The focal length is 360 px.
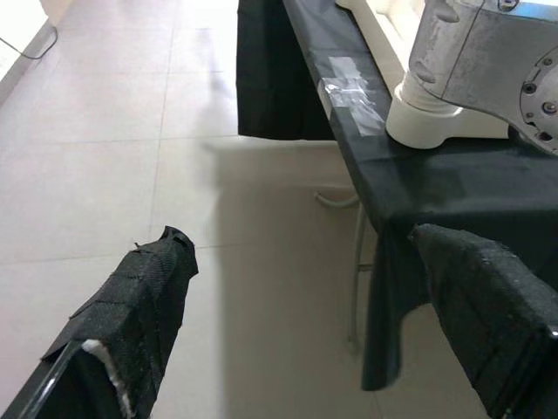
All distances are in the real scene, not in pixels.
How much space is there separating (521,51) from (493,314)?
8.32 inches

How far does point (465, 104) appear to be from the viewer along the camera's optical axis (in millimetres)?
252

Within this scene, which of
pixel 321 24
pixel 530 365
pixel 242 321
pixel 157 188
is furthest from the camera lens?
pixel 157 188

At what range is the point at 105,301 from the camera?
6.8 cm

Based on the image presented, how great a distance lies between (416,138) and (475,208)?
77 millimetres

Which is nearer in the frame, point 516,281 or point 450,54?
point 516,281

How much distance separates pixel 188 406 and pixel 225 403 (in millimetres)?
80

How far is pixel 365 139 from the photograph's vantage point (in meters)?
0.31

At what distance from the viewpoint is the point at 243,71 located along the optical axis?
1019mm

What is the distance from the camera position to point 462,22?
22.2cm

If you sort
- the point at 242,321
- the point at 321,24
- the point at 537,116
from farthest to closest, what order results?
the point at 242,321, the point at 321,24, the point at 537,116

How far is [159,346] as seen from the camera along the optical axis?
0.08 m

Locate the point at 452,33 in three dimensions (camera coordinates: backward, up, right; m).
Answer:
(-0.230, 0.114, 0.111)

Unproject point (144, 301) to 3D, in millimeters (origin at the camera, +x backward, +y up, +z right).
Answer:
(-71, -19, -28)

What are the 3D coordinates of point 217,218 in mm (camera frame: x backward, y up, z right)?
(-1114, -30, -203)

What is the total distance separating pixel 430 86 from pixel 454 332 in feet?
0.75

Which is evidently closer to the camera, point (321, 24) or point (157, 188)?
point (321, 24)

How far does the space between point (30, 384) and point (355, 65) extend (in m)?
0.42

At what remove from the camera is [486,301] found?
0.07 meters

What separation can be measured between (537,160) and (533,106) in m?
0.10

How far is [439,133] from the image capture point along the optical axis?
0.971 feet

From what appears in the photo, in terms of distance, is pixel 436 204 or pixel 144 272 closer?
pixel 144 272

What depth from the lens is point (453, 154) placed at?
0.988 feet
